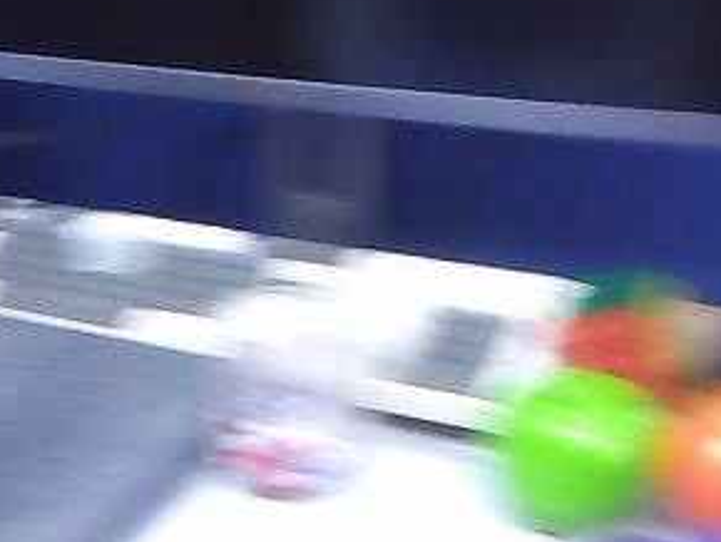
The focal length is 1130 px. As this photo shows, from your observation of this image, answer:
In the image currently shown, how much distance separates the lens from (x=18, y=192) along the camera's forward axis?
862mm

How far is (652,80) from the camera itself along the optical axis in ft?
1.902

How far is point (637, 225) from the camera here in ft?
2.403

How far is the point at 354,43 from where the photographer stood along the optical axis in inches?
24.17

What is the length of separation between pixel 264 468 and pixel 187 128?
336 mm

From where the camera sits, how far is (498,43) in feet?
1.949

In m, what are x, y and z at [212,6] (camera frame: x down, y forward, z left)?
(-0.146, 0.629, 0.082)

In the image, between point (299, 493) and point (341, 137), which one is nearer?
point (299, 493)

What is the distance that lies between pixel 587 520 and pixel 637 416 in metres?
0.054

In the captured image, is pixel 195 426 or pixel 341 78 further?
pixel 341 78

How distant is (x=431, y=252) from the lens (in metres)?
0.772

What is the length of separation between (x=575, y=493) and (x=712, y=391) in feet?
0.273

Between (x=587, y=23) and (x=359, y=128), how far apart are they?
19.2 centimetres

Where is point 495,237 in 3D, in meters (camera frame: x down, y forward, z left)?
(-0.022, 0.758, -0.090)

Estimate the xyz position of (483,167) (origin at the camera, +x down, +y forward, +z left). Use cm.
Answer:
(-6.7, 74.3, -8.0)

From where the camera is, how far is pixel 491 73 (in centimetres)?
60.0

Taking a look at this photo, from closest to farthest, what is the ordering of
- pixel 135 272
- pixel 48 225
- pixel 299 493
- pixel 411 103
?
pixel 299 493, pixel 411 103, pixel 135 272, pixel 48 225

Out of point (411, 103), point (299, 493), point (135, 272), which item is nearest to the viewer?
point (299, 493)

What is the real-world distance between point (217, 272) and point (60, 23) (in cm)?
17.6

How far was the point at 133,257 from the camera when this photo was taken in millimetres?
731

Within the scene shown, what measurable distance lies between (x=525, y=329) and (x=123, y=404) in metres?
0.229

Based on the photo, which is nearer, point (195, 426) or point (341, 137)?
point (195, 426)

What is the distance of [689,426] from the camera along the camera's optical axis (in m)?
0.523
